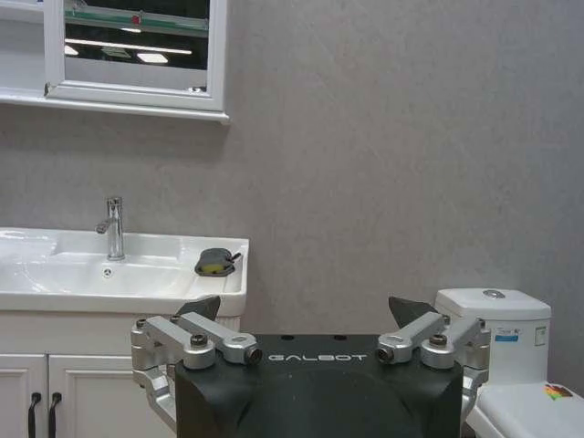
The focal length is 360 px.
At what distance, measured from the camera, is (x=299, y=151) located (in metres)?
1.086

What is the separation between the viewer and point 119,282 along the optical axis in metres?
0.996

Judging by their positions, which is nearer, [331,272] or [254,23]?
[254,23]

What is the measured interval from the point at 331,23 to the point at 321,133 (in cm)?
31.3

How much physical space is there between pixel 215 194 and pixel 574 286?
49.29 inches

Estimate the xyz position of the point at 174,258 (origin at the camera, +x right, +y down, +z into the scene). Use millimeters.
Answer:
(-347, 113, 1099)

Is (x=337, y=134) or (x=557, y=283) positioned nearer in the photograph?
(x=337, y=134)

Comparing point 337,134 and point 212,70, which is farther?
point 337,134

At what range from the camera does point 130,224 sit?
1.106 m

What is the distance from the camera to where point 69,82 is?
0.936 metres

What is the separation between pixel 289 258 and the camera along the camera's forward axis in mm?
1164

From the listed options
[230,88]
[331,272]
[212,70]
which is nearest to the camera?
[212,70]

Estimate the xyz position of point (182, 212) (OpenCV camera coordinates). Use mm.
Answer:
(-328, -31, 1114)

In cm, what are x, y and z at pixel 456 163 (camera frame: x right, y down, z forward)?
(53.4, -18.4, 111.9)

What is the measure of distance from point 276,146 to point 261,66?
0.233m

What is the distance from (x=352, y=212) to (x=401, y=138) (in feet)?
0.893

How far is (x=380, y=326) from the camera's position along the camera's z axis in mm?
1210

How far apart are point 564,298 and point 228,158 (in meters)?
1.231

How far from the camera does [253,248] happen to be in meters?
1.149

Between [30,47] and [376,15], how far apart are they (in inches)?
39.38

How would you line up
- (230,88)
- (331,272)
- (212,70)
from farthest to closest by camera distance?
(331,272)
(230,88)
(212,70)

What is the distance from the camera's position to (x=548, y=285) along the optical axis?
1206 mm

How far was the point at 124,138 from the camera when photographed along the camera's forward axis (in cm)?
106.3
